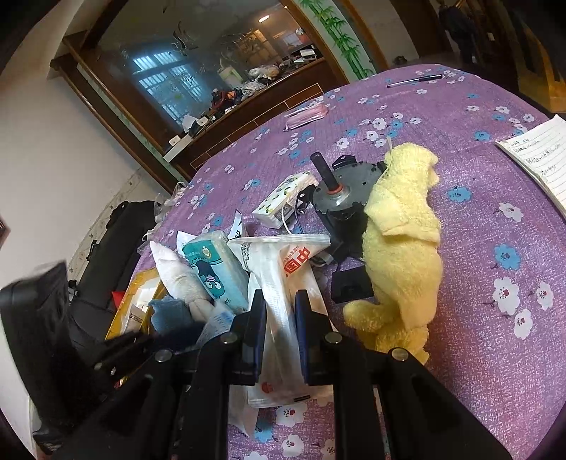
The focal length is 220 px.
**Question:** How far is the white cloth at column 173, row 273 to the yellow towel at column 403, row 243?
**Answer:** 23.6 centimetres

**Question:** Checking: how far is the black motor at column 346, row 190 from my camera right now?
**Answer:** 14.1 centimetres

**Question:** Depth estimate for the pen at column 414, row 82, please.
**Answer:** 31.1 centimetres

